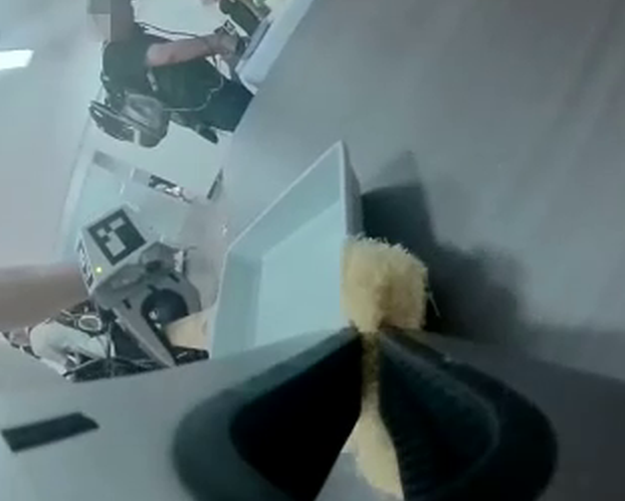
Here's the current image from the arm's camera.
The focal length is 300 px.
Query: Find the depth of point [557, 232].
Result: 9.9 centimeters
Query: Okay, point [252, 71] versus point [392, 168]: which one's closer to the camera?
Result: point [392, 168]
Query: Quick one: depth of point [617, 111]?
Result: 7.7 centimeters
